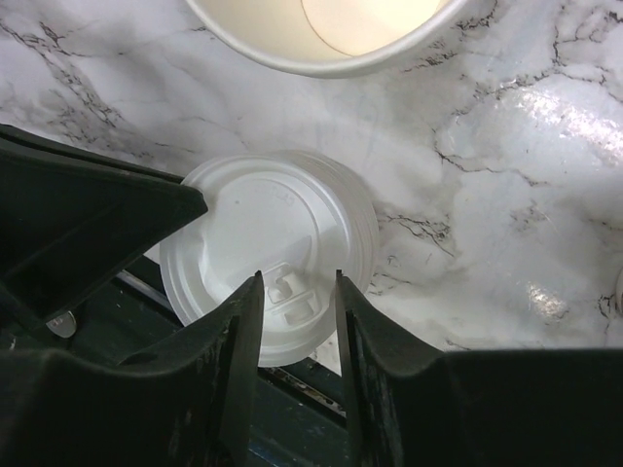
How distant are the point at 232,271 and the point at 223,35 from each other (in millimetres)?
114

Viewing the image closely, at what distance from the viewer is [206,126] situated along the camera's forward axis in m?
0.216

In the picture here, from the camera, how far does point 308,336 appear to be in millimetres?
180

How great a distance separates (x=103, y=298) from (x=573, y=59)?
315 millimetres

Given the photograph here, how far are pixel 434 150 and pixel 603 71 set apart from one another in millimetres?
75

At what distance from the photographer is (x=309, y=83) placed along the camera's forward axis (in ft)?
0.638

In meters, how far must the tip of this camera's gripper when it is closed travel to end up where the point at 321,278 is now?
0.030

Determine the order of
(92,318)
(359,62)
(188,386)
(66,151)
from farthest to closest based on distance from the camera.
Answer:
1. (92,318)
2. (66,151)
3. (359,62)
4. (188,386)

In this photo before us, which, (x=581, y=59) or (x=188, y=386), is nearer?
(x=188, y=386)

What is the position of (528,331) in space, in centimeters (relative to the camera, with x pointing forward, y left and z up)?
(20.5, -11.6, -5.2)

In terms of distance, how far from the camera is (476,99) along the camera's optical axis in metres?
0.178

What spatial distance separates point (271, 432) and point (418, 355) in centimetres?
24.1

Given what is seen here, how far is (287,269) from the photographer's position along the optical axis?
17.8 centimetres

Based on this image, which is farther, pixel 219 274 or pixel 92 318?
pixel 92 318

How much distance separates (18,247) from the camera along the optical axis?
0.454ft

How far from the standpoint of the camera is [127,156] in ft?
0.772

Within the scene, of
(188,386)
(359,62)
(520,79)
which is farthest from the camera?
(520,79)

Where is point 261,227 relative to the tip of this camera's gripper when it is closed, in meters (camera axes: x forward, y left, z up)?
(0.030, 0.019, 0.024)

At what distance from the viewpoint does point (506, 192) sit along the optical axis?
0.187m

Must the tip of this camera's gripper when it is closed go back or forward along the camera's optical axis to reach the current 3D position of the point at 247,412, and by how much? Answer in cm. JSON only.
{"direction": "back", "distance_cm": 3.8}

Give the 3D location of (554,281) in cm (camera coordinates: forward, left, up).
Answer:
(19.4, -12.3, -2.4)

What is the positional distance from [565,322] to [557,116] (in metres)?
0.106

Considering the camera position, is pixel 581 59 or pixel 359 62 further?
pixel 581 59

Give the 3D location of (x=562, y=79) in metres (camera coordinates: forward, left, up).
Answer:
(0.167, -0.109, 0.069)

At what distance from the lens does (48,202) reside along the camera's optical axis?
13.9 centimetres

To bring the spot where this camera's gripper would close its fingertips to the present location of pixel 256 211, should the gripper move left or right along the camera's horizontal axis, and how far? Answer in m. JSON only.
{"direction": "left", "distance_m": 0.021}

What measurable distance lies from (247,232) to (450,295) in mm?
115
